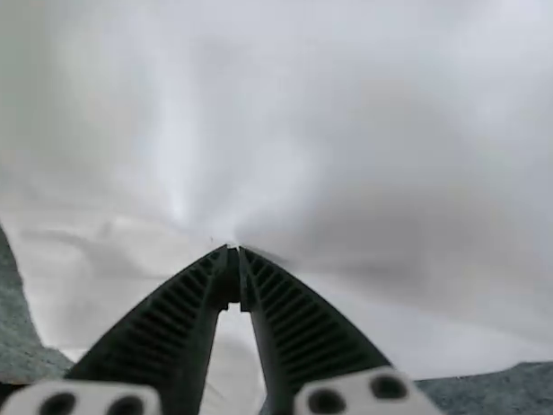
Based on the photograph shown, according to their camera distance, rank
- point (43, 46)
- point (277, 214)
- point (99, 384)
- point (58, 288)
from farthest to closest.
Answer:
1. point (58, 288)
2. point (277, 214)
3. point (43, 46)
4. point (99, 384)

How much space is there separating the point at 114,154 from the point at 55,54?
3.0 centimetres

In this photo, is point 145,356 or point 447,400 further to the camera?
point 447,400

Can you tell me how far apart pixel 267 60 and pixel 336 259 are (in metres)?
0.067

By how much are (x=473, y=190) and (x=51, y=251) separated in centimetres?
14.0

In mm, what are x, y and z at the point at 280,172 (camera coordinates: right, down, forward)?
(1, -10, 117)

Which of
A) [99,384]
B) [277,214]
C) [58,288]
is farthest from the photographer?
[58,288]

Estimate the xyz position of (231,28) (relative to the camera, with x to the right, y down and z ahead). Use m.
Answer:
(-0.010, -0.039, 0.089)

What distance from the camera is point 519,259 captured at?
0.405 feet

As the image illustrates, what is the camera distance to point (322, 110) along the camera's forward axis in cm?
10.0

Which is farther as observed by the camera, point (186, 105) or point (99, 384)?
point (186, 105)

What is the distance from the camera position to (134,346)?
89 mm

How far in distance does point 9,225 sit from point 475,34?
150 millimetres

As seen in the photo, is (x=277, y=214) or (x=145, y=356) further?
(x=277, y=214)

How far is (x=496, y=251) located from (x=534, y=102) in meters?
0.048

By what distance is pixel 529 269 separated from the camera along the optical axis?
0.125 m

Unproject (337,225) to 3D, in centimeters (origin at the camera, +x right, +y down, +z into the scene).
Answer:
(1.8, 0.5, 12.4)

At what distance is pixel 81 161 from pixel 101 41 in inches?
1.54

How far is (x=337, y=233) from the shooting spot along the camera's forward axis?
0.412ft

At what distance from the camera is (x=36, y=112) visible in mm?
111

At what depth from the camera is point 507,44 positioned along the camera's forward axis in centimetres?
8.5

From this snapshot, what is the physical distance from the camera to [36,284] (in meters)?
0.162

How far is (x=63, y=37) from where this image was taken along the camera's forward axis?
0.095 m
